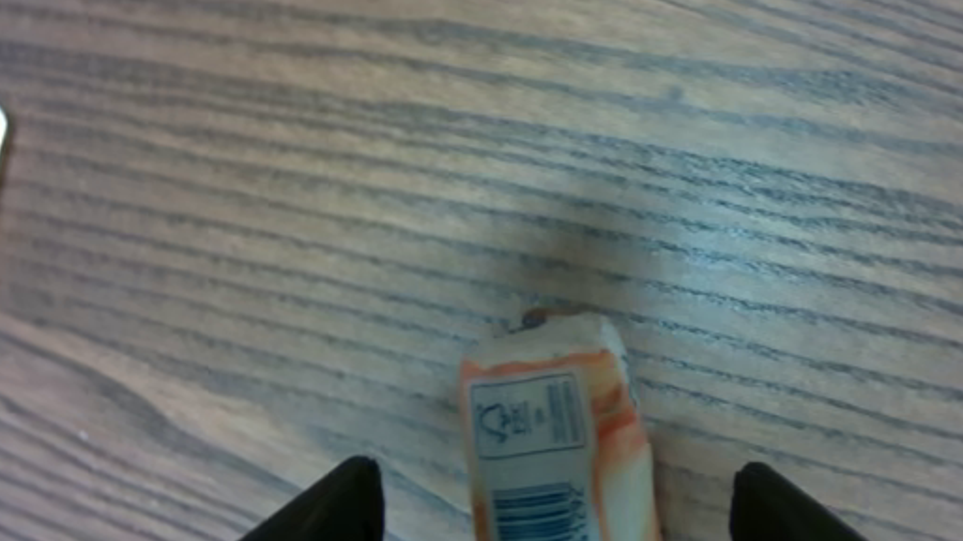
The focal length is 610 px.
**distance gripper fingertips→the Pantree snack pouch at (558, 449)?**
Around 0.6 inches

